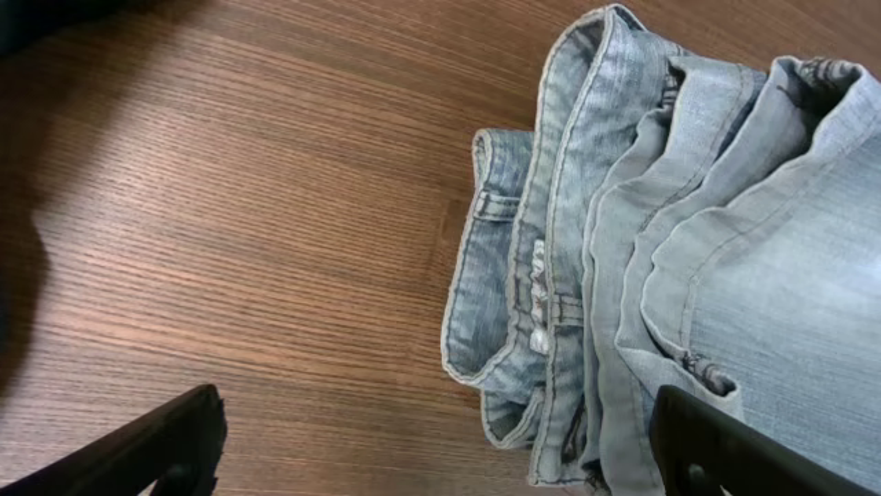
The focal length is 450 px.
Tell me the sideways distance I'd have to cover to line up with the denim shorts near 720,87.
[A] right by 10.9 centimeters [B] left by 10.9 centimeters
A
vertical distance from gripper axis to the denim shorts near 720,87 (tool frame)?
[A] down by 5.3 centimeters [B] up by 5.3 centimeters
B
Looking down the gripper's axis, how far ahead of the tips is the denim shorts near 720,87?
[A] 37.2 centimeters [B] 20.4 centimeters [C] 11.2 centimeters
C
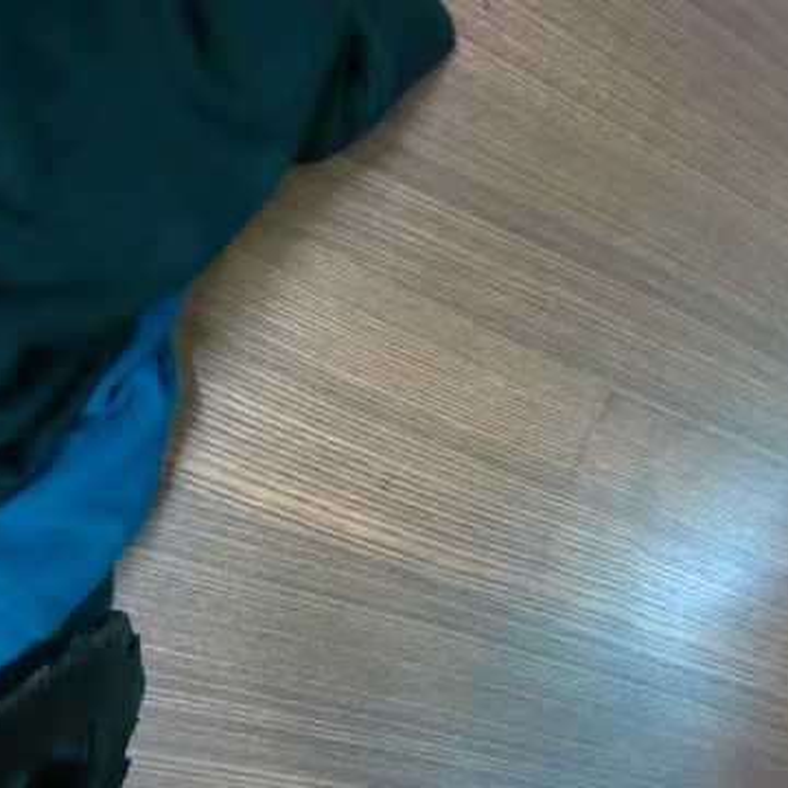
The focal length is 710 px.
Tell me the sideways distance I'd have to cover to line up with the black garment near 38,145.
[A] left by 11.0 centimeters [B] right by 11.0 centimeters
A
vertical distance from gripper axis to the black garment near 38,145 (tool frame)?
[A] down by 5.1 centimeters [B] up by 5.1 centimeters
B
Looking down the gripper's axis, how far ahead of the tips is the royal-blue garment near 14,576?
[A] 9.0 centimeters [B] 0.9 centimeters [C] 1.9 centimeters [D] 4.1 centimeters
A
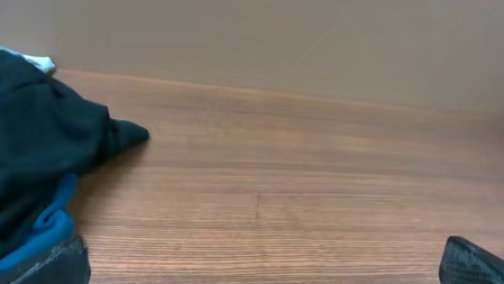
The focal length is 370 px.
Tell me the sideways distance I'd have to cover to line up with the black garment near 21,135.
[A] right by 20.2 centimeters [B] left by 20.2 centimeters
B
Looking down the gripper's axis, how far ahead of the tips is the black garment near 21,135?
[A] 9.3 centimeters [B] 80.6 centimeters [C] 19.1 centimeters [D] 39.3 centimeters
C
